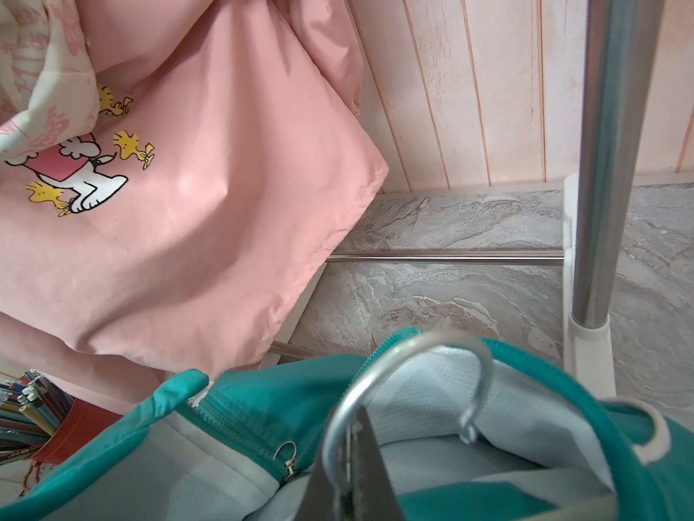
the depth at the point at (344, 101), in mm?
338 millimetres
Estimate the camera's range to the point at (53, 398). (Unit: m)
0.411 metres
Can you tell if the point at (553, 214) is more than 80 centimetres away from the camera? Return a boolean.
False
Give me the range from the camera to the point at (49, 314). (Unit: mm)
246 millimetres
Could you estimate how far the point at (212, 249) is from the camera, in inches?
11.7 inches
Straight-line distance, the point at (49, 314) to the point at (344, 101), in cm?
33.9 centimetres
